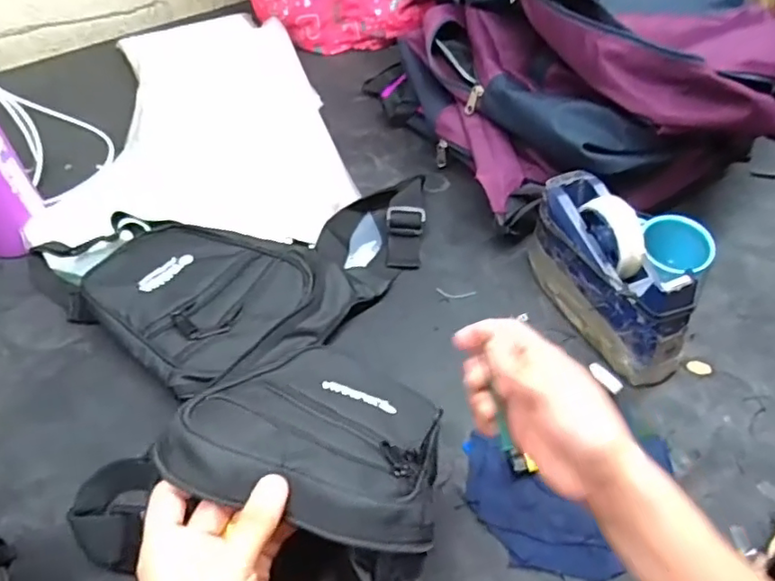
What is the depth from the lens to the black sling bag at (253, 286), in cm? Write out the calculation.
Edges: (69, 319), (423, 187)
Real span across the line of sight ≈ 43.3 cm
Apparent span = √((423 - 69)² + (319 - 187)²) = 378 px
Focal length ≈ 600 px
Depth = focal length × real span / apparent span = 600 × 43.3 / 378 = 68.7 cm
